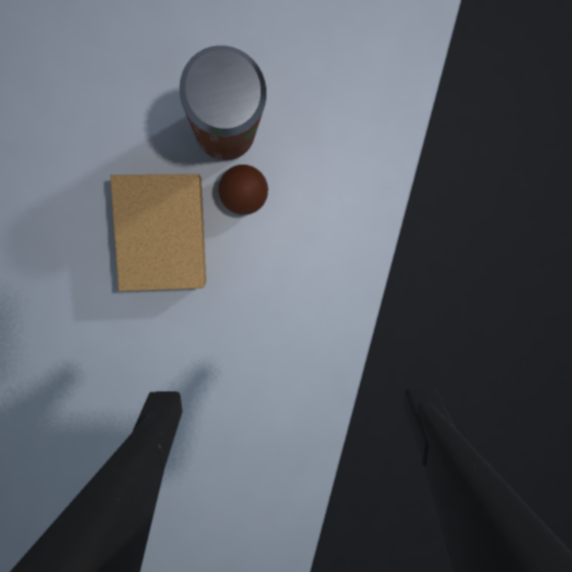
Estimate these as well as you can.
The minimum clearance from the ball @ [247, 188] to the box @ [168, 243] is 1.5 cm.
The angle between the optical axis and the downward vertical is 11°.
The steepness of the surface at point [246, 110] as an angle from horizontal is 1°.
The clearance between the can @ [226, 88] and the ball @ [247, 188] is 0.7 cm.
